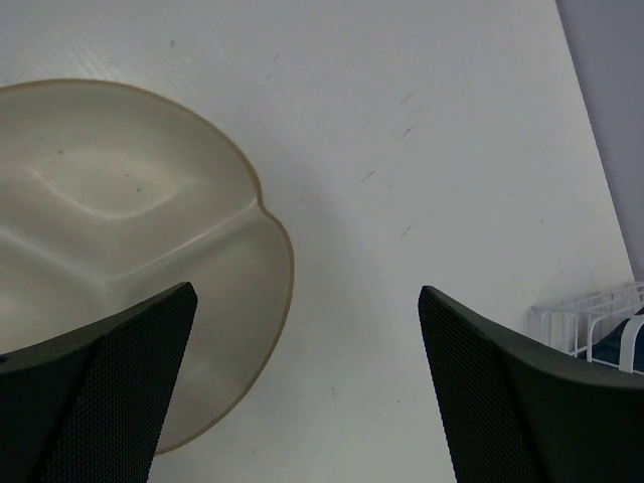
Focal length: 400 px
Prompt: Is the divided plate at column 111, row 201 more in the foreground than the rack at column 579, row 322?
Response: yes

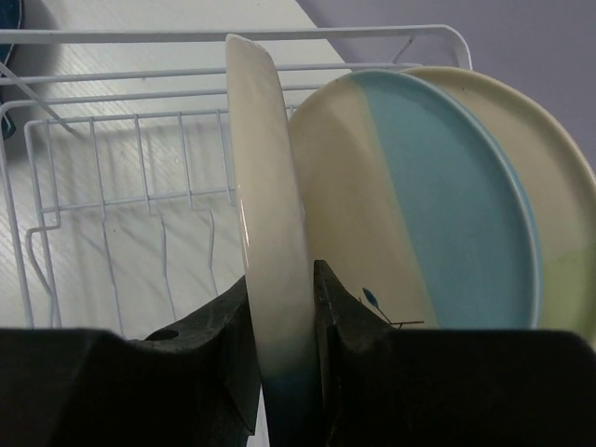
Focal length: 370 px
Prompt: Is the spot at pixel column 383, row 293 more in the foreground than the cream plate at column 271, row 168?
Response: no

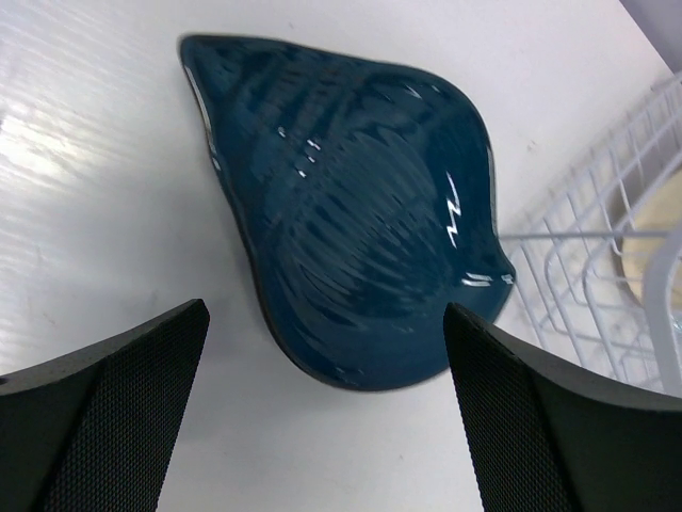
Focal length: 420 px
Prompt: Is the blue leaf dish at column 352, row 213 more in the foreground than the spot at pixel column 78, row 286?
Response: no

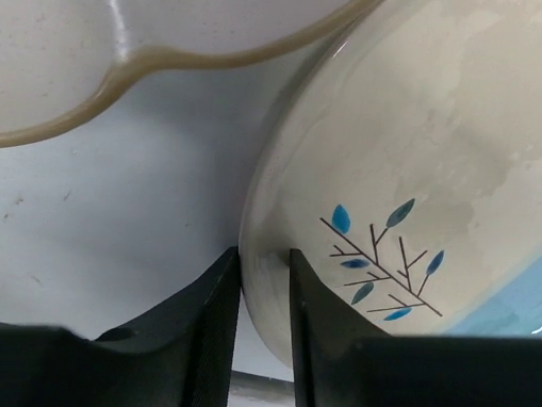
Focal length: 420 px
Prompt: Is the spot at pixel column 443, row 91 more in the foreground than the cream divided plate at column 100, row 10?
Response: no

